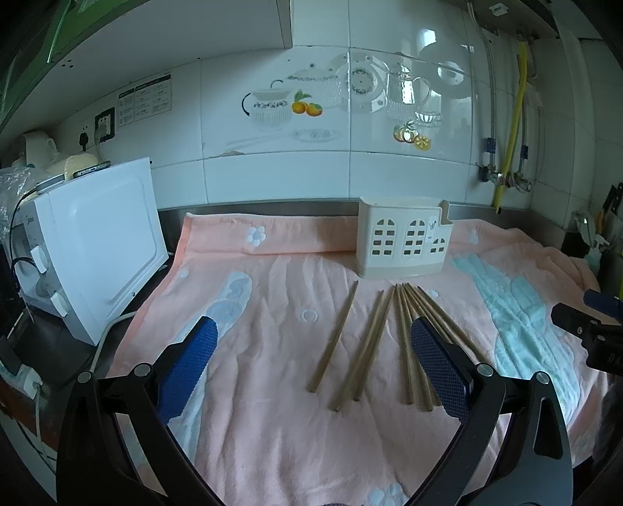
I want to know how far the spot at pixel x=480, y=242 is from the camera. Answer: 54.9 cm
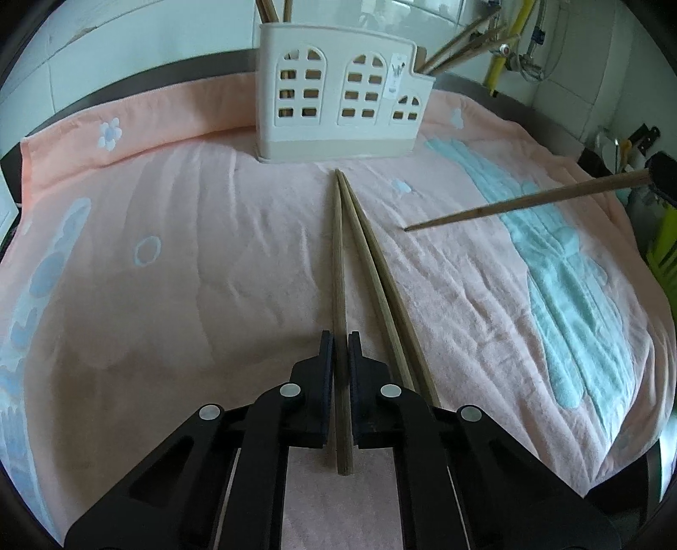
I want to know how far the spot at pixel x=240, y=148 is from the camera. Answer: 25.2 cm
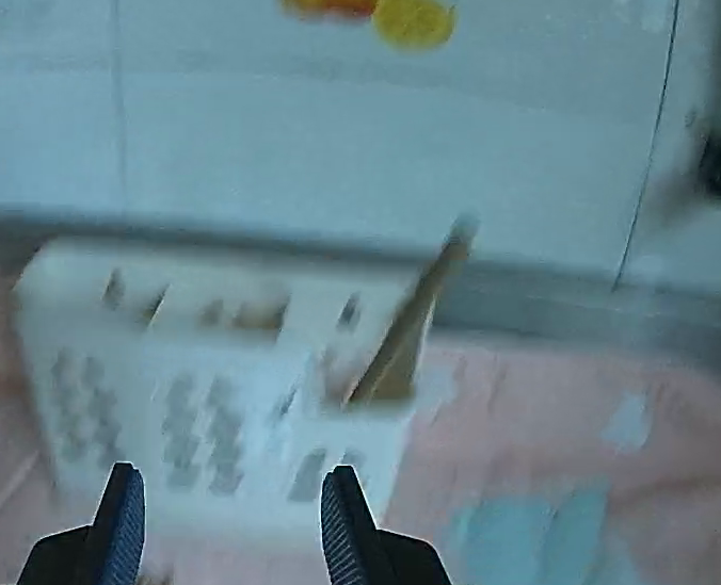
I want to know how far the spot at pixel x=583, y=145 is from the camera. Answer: 37.4 cm
